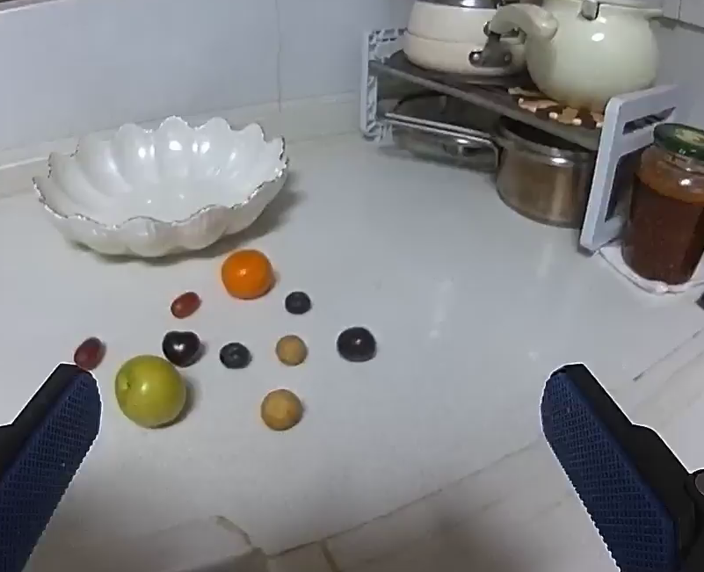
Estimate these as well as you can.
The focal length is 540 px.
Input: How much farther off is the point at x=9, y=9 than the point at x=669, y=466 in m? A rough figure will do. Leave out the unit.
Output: 0.44
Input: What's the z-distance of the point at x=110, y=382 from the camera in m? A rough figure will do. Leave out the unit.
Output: 0.38
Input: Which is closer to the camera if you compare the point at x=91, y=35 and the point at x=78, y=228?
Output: point at x=78, y=228
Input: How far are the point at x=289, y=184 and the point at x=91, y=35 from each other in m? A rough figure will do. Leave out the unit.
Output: 0.33
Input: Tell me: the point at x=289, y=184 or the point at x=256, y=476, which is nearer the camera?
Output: point at x=256, y=476
